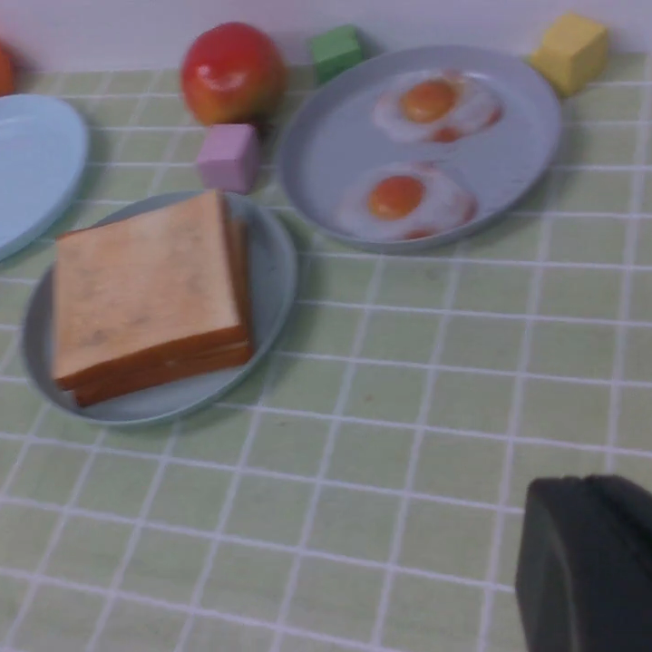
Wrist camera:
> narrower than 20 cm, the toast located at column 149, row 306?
yep
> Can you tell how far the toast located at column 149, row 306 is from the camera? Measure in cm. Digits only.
49.6
